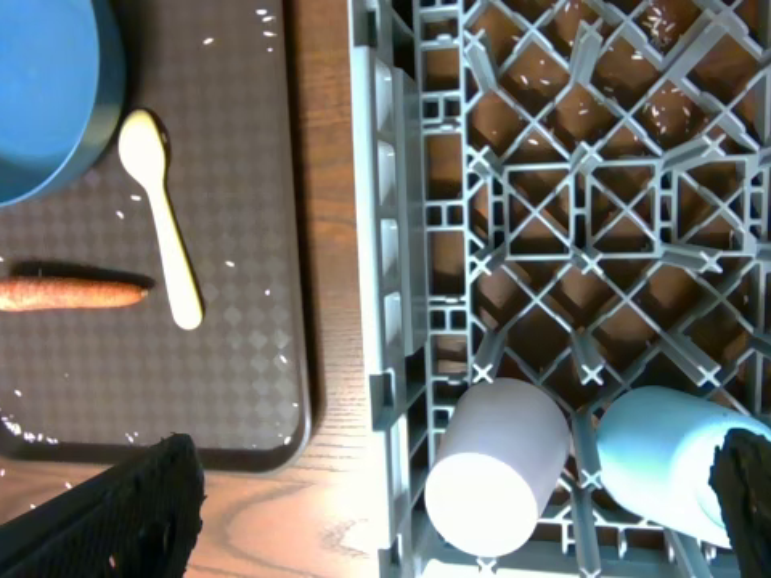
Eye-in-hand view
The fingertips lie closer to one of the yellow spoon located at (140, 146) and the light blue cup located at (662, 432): the light blue cup.
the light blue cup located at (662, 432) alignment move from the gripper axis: 10.3 cm right; 9.7 cm down.
